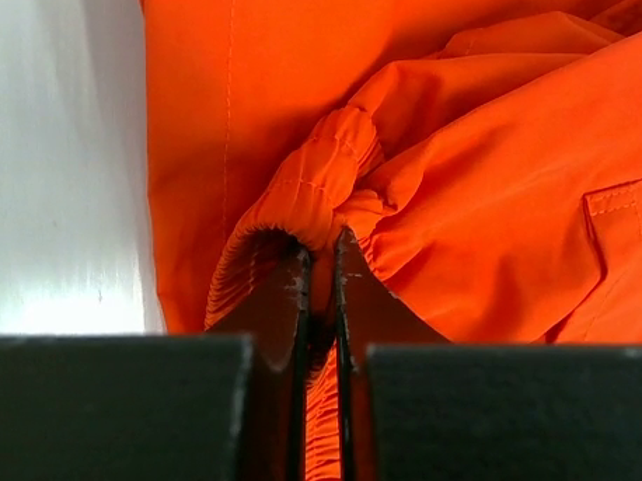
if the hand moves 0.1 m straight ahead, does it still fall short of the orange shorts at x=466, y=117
No.
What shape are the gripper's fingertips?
They taper to narrow points where they meet the fabric.
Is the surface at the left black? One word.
White
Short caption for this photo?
Gripper over gathered fabric
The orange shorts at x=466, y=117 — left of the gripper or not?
No.
